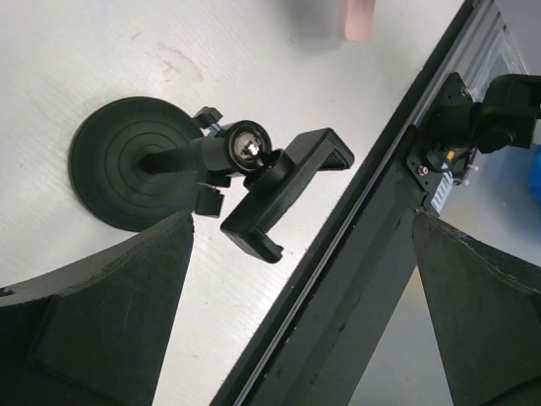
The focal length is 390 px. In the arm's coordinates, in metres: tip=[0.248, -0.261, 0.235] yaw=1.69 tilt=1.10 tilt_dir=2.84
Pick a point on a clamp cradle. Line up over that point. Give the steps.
Clamp cradle: pixel (284, 192)
Spot straight below the gripper: (251, 217)
Error right in the image ≈ 0.014 m
Error up in the image ≈ 0.012 m
Image right, in the arm's axes = (cos(yaw), sin(yaw)) = (cos(1.69), sin(1.69)) = (-0.119, 0.993)
Image up, in the arm's axes = (-sin(yaw), cos(yaw)) = (-0.993, -0.119)
Move = error right · image right + error up · image up = 0.014 · (-0.119, 0.993) + 0.012 · (-0.993, -0.119) = (-0.014, 0.012) m
Goal = tip + move = (0.248, -0.261) + (-0.014, 0.012) = (0.234, -0.249) m
Length of the move = √((-0.014)² + 0.012²) = 0.018 m
Lined up already (within 0.02 m)? 0.018 < 0.02, so yes
